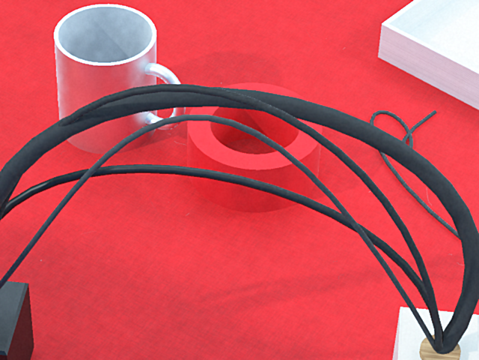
Q: Depth of the mug at pixel x=98, y=80 from the viewer in metres?
A: 1.3 meters from the camera.
Q: depth of pixel x=296, y=181
Answer in metres.
A: 1.3 meters.
Q: Depth to pixel x=476, y=358, please. Answer in metres.
A: Around 1.1 meters.
Q: Please report the distance between the lens and pixel x=84, y=140. Answer in metres.
A: Roughly 1.3 meters.
